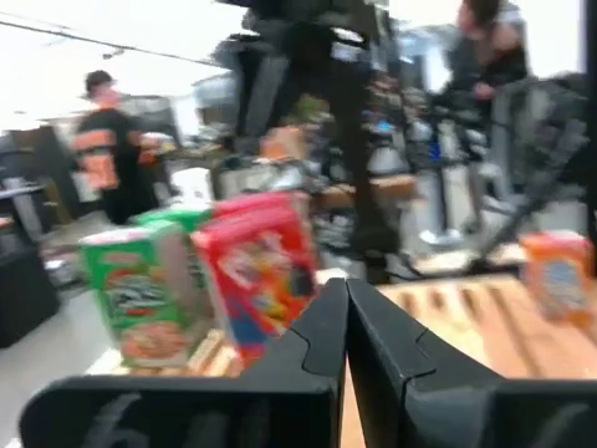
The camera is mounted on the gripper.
Input: Which is closer: the spot at pixel 571,279, the spot at pixel 179,283?
Output: The spot at pixel 179,283.
Input: distance the spot at pixel 506,361 and the spot at pixel 207,295
Report lengths in centimetres.
Output: 26.3cm.
Input: depth of the spot at pixel 409,364
Report lengths in centimetres.
Output: 6.1cm.
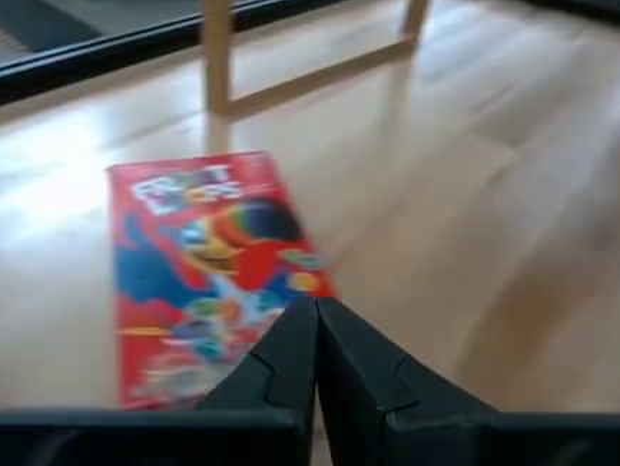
Input: Which is closer: the spot at pixel 225,301, the spot at pixel 496,210?
Output: The spot at pixel 225,301.
Input: distance the spot at pixel 335,359 and the spot at pixel 172,397
Report lengths in centimetres.
Output: 10.3cm.
Input: depth of the spot at pixel 471,201
Report lengths in centimetres.
Output: 29.6cm.
